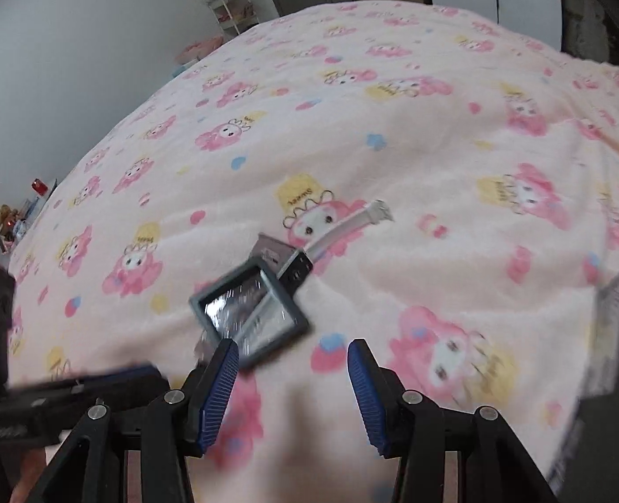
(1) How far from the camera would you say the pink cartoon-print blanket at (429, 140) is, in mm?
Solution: About 248 mm.
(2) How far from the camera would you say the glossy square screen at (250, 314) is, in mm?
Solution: About 207 mm.
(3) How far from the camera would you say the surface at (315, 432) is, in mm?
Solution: About 145 mm.
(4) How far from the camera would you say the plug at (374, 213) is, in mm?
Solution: About 241 mm.
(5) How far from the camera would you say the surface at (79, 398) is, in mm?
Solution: About 73 mm.
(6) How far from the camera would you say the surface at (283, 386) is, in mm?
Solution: About 173 mm.
